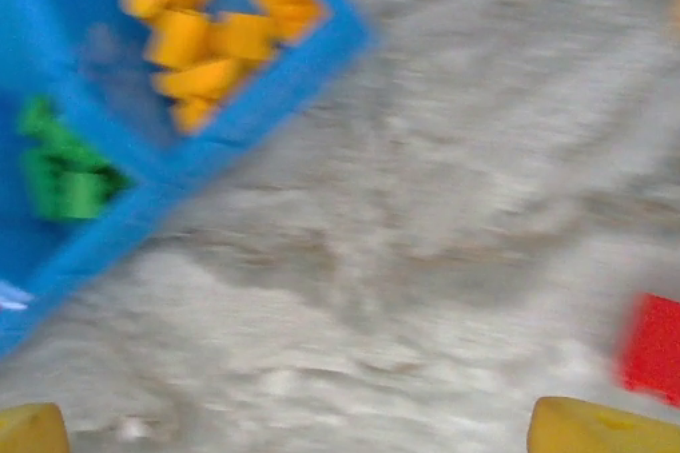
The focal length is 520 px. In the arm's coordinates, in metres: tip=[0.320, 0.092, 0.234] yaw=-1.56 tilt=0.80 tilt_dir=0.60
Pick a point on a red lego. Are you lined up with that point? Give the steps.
Red lego: at (663, 361)
Going straight down, the gripper lands at: (498, 359)
Gap right in the picture ~ 0.070 m
Gap up in the picture ~ 0.001 m
Picture right, in the arm's axes = (cos(yaw), sin(yaw)) = (cos(-1.56), sin(-1.56)) = (0.011, -1.000)
Picture up, in the arm's axes = (-sin(yaw), cos(yaw)) = (1.000, 0.011)
Move = gap right * picture right + gap up * picture up = 0.070 * (0.011, -1.000) + 0.001 * (1.000, 0.011) = (0.002, -0.070) m
Goal = tip + move = (0.320, 0.092) + (0.002, -0.070) = (0.322, 0.022) m
Length of the move = sqrt(0.002**2 + (-0.070)**2) = 0.070 m
Lined up (within 0.02 m)? 0.070 >= 0.02, so no
